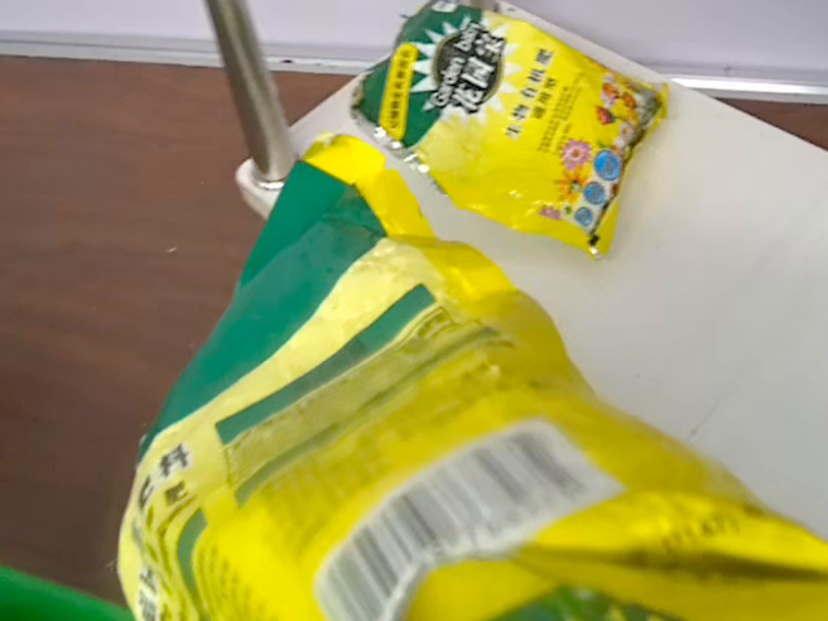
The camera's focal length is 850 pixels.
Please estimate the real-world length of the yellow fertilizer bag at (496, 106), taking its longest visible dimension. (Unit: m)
0.129 m
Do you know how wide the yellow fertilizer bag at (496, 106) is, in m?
0.091 m
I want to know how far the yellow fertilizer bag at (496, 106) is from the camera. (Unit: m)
0.407 m
